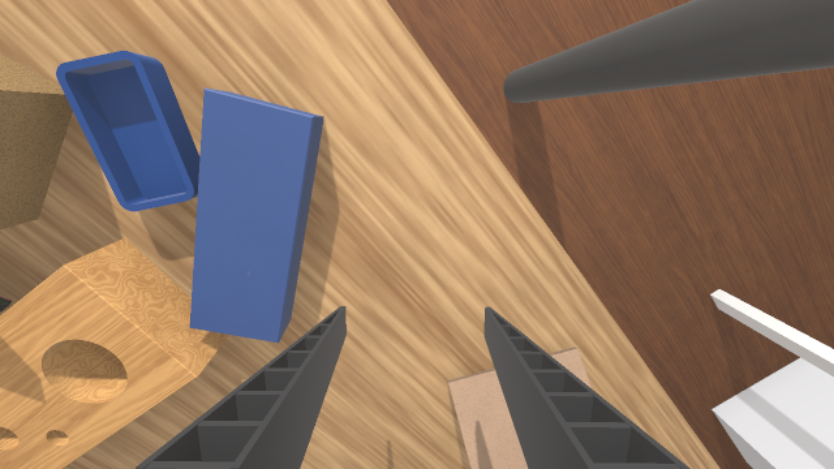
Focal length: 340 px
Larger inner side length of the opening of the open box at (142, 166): 0.070 meters
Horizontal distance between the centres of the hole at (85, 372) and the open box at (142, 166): 0.136 meters
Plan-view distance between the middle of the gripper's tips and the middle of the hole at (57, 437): 0.240 meters
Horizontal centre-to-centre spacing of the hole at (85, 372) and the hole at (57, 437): 0.056 meters
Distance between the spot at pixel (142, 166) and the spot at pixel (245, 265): 0.084 meters
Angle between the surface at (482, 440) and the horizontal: 30 degrees
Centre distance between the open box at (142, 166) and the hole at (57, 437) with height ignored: 0.191 meters
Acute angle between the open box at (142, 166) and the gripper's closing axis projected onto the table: 79 degrees
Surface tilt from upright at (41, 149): 0 degrees
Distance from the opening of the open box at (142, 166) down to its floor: 0.014 meters
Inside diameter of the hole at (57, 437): 0.013 meters
